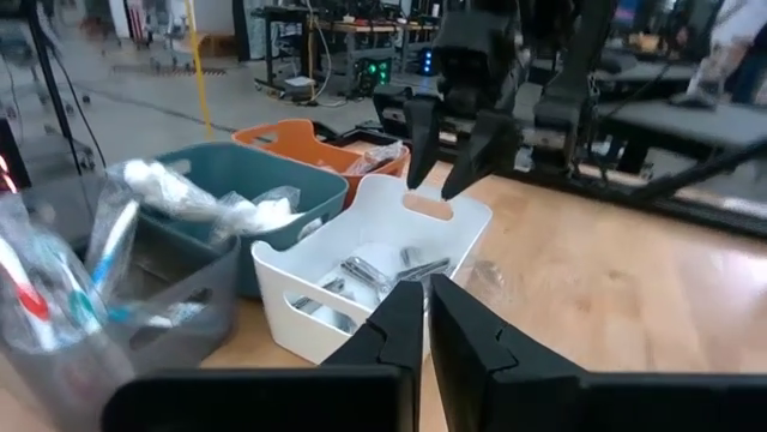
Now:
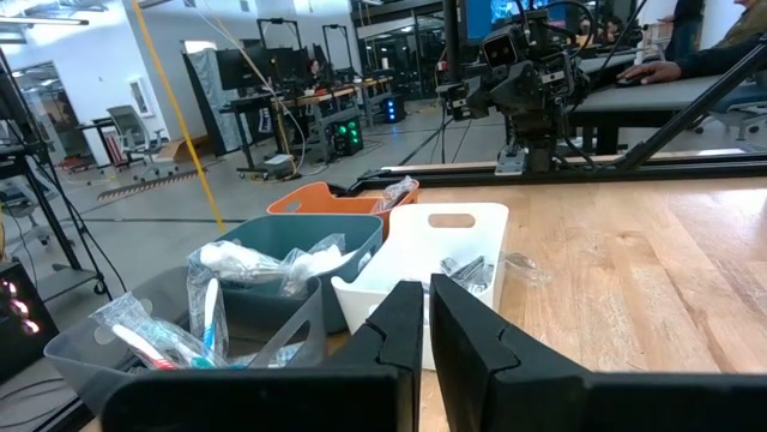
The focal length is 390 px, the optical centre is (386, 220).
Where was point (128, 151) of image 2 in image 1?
[150, 30]
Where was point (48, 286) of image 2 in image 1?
[33, 147]
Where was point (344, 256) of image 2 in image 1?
[292, 215]
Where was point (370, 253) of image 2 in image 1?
[321, 220]
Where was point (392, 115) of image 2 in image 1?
[427, 68]
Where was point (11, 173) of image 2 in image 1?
[14, 18]
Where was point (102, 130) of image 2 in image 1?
[127, 1]
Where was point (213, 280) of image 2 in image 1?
[133, 203]
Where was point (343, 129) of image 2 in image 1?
[373, 68]
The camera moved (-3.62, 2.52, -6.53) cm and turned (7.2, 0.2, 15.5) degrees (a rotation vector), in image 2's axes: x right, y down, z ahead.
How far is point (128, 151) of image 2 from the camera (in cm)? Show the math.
In image 1: (150, 30)
Lens distortion: small
Corrected for the turn = (150, 30) rotated by (-7.2, -0.2, -15.5) degrees = (124, 152)
Disparity in x = 124 − 128 = -4 px, too small to triangulate
Depth ≈ 548.5 cm
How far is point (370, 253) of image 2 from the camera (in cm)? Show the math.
In image 1: (321, 220)
Lens distortion: small
Corrected for the turn = (321, 220) rotated by (-7.2, -0.2, -15.5) degrees = (328, 287)
Disparity in x = 328 − 370 = -42 px
Pixels from centre = 328 − 386 = -58 px
Depth = (focal length × move right − pixels from centre × move ahead) / disparity = (390 × (-3.62) − (-58) × (-6.53)) / (-42) = (-1411.8 − 378.74) / (-42) = -1790.54 / (-42) = 42.6 cm
